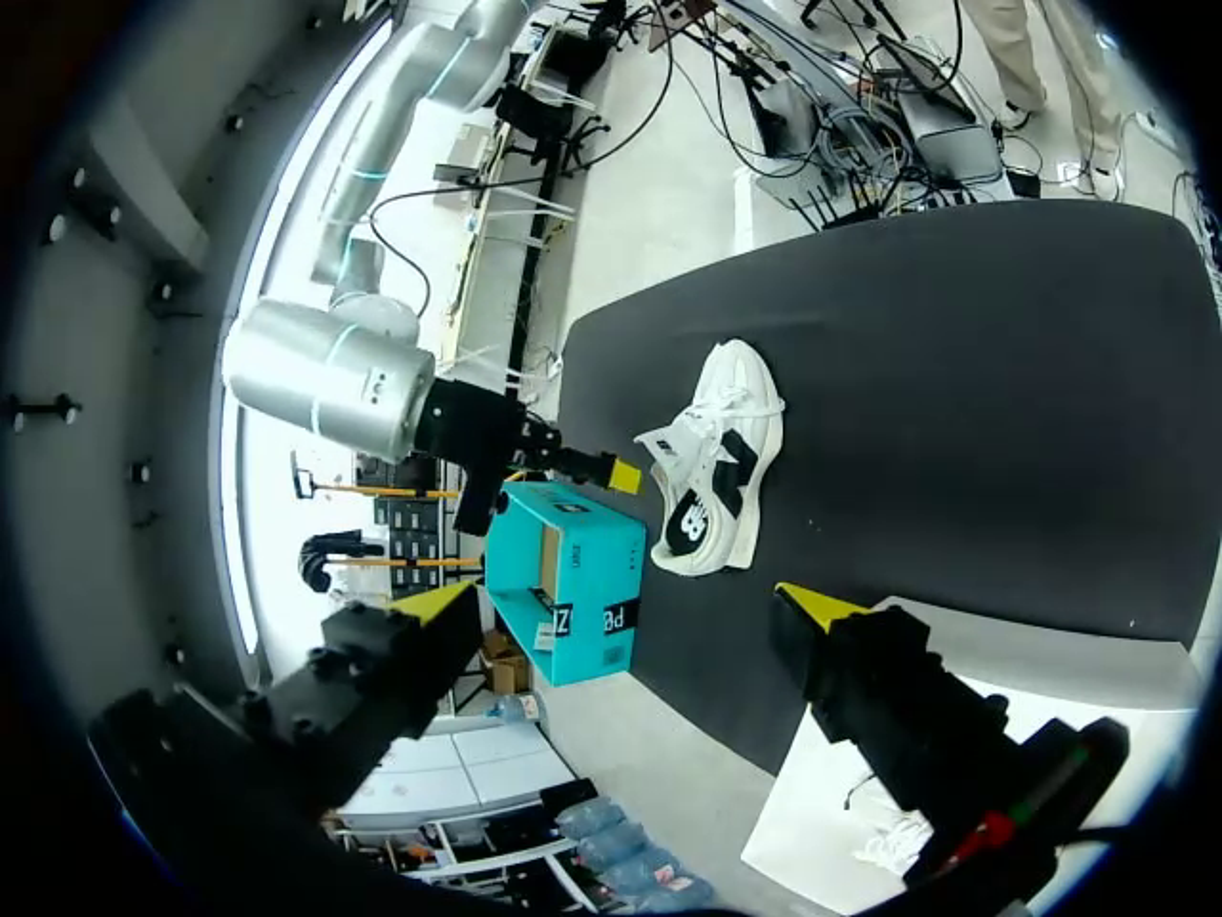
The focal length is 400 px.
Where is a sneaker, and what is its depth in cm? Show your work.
Location: (718, 447)
Endpoints: (676, 571), (734, 340)
Size in pixels = √((734 − 676)² + (571 − 340)²) = 238 px
True size ≈ 28.2 cm
Distance = focal length × true size / size in pixels = 400 × 28.2 / 238 = 47.4 cm
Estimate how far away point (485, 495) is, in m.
0.29
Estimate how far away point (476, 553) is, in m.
3.22
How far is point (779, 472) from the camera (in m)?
0.45
